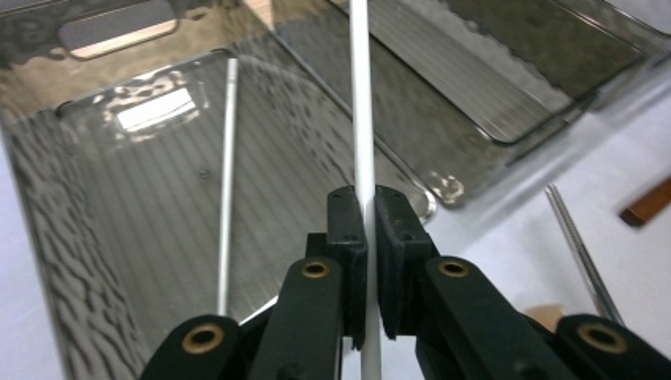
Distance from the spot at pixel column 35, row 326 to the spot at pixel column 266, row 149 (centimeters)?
They're about 17.3 cm apart.

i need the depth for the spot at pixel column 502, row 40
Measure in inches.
I'd estimate 12.2 in.

